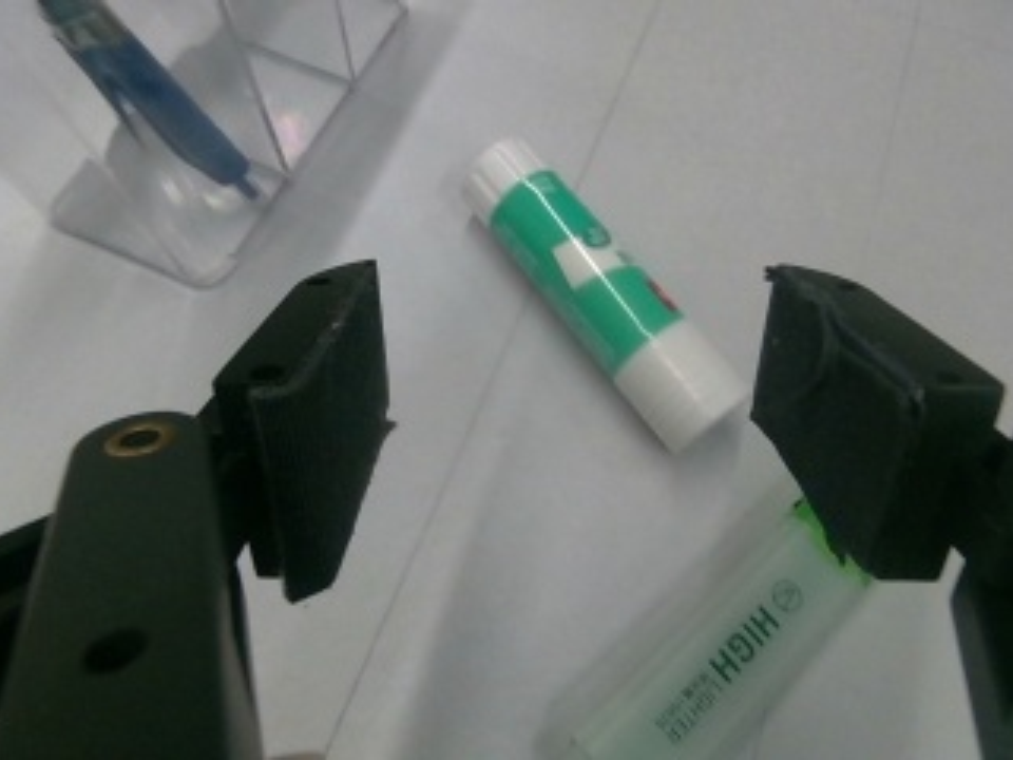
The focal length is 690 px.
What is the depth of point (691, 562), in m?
0.175
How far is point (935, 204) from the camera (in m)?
0.222
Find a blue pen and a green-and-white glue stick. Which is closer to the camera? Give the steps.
Blue pen: pixel (134, 83), depth: about 13.8 cm
Green-and-white glue stick: pixel (679, 384), depth: about 16.8 cm
Compare the depths: 13.8 < 16.8
Closer to the camera: blue pen
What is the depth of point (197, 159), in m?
0.171
